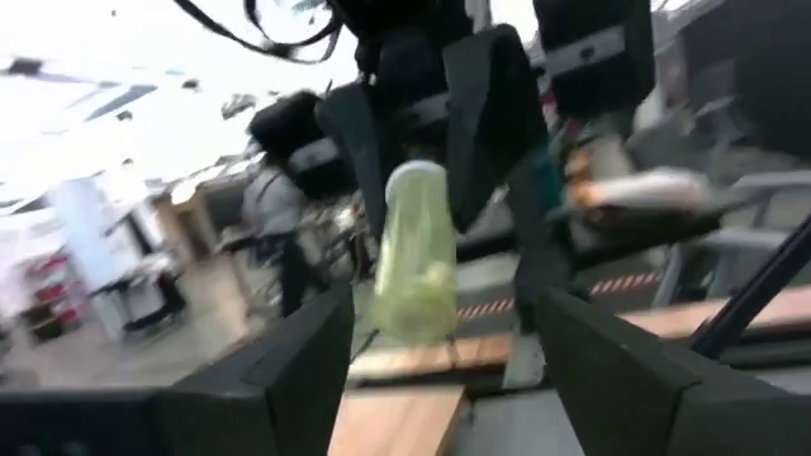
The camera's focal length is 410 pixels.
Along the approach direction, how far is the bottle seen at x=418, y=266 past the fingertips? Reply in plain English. The bottle seen at x=418, y=266 lies ahead of the gripper tips, along the gripper axis, by 0.9 cm.
